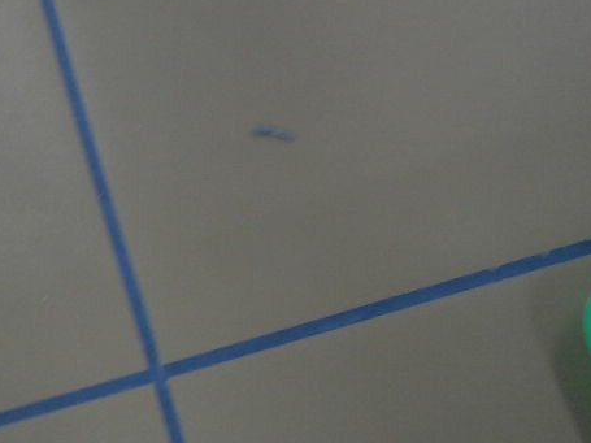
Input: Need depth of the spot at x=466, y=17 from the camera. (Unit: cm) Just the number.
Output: 41.3
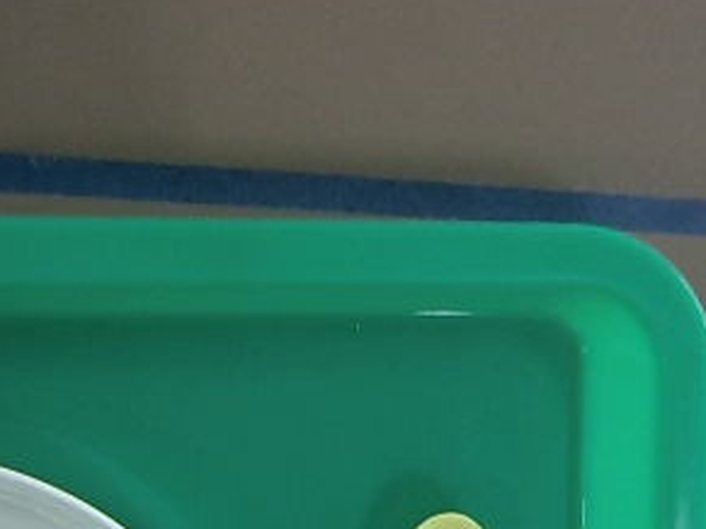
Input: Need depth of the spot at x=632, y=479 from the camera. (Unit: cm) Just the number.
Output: 29.0
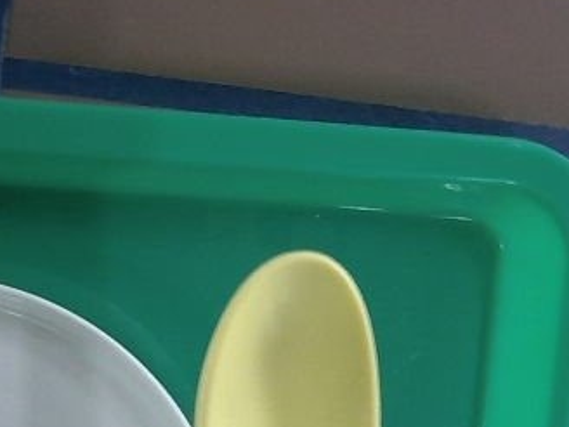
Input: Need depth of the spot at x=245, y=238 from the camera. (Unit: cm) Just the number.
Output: 26.1
